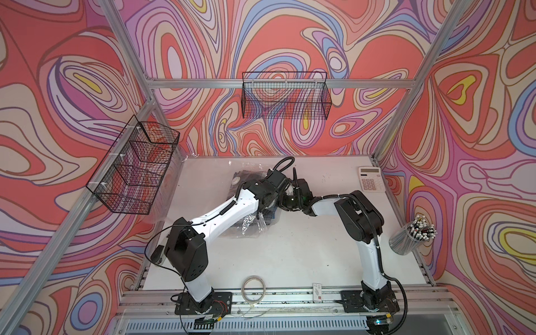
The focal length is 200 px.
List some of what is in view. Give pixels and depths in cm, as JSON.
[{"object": "aluminium frame rail front", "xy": [315, 311], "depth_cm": 73.1}, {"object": "small white tag", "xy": [316, 288], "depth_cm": 76.9}, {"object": "coiled white cable", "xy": [251, 302], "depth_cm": 74.0}, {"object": "cup of pens", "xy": [414, 233], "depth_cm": 74.2}, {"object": "white pink calculator", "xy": [371, 177], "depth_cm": 109.2}]
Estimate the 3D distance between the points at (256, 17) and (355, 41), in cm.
39.6
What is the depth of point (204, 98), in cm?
98.9
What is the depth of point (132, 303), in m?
0.761
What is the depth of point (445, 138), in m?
0.770
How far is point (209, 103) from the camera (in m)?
1.004
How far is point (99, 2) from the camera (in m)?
0.678
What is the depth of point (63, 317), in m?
0.550
